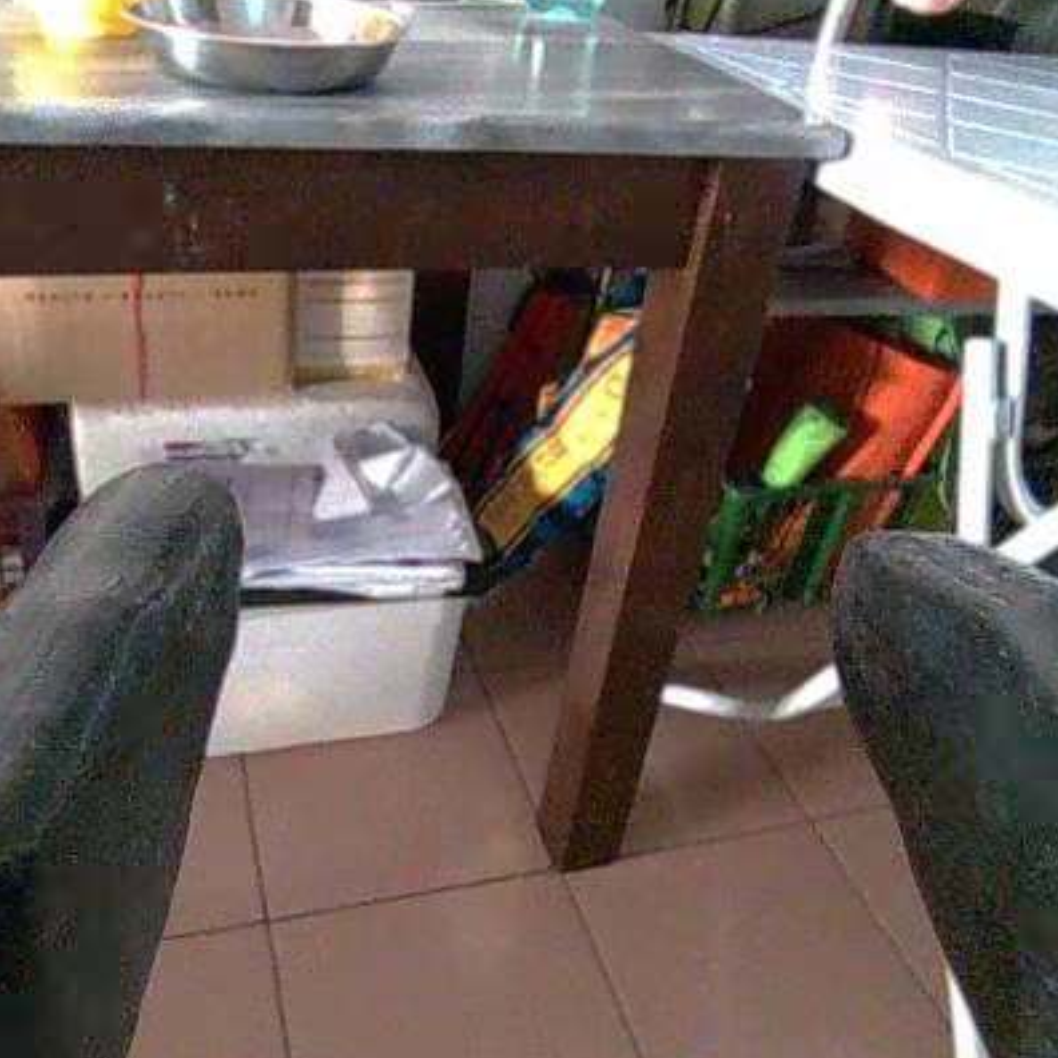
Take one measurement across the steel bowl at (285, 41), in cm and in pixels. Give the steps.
Real size ≈ 12.6 cm
Endpoints: (152, 33), (394, 49)
Size in the image = √((394 − 152)² + (49 − 33)²) = 243 px
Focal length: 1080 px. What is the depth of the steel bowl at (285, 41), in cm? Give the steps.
Depth = focal length × real size / size in the image = 1080 × 12.6 / 243 = 56.0 cm
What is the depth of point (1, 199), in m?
0.55
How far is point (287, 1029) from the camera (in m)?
0.88
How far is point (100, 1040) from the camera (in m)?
0.07
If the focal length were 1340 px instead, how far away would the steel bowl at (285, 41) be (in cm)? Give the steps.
Depth = focal length × real size / size in the image = 1340 × 12.6 / 243 = 69.5 cm
